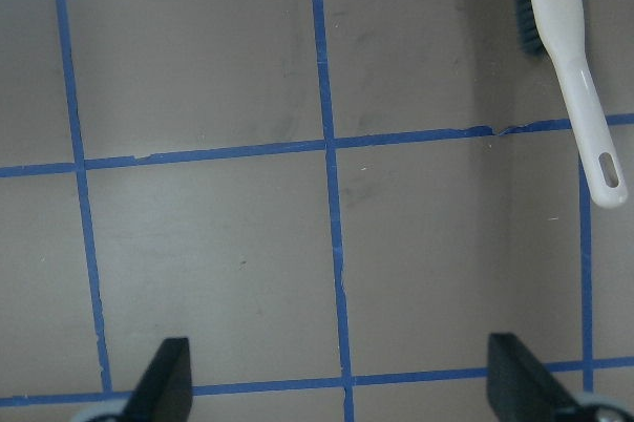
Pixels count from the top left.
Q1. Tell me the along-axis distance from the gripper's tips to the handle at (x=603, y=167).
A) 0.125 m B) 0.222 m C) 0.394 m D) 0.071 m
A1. B)

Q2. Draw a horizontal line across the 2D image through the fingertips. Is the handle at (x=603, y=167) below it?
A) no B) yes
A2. A)

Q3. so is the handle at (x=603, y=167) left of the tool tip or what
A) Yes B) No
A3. B)

